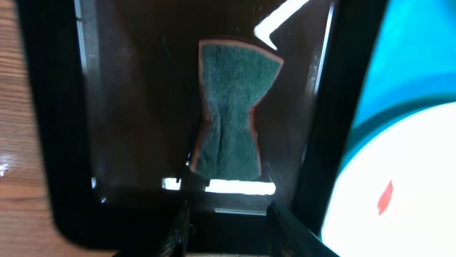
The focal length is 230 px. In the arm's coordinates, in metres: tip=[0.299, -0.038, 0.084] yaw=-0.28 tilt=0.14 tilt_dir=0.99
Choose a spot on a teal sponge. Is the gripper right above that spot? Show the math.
Teal sponge: pixel (239, 68)
Going straight down, the gripper lands at: (223, 148)
Error right in the image ≈ 0.010 m
Error up in the image ≈ 0.054 m
Image right, in the arm's axes = (cos(yaw), sin(yaw)) = (cos(-0.28), sin(-0.28)) = (0.961, -0.276)
Image up, in the arm's axes = (-sin(yaw), cos(yaw)) = (0.276, 0.961)
Move = error right × image right + error up × image up = 0.010 × (0.961, -0.276) + 0.054 × (0.276, 0.961) = (0.025, 0.049) m
Target = tip + move = (0.299, -0.038) + (0.025, 0.049) = (0.324, 0.011) m
Distance to move = √(0.025² + 0.049²) = 0.055 m
Lined up (within 0.02 m)? 0.055 ≥ 0.02, so no
